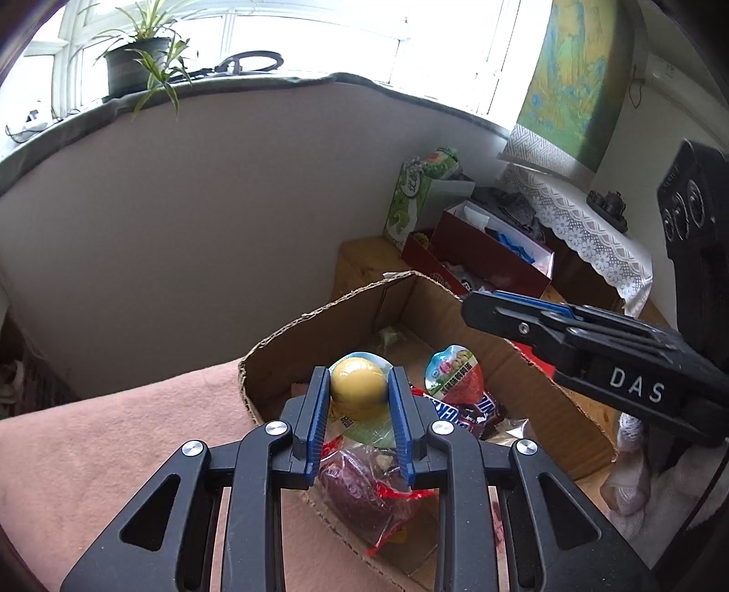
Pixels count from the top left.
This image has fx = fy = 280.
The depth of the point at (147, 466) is 0.131 meters.
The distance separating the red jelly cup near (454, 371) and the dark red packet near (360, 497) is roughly 0.110 meters.
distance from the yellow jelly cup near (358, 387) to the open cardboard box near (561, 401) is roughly 0.172 meters
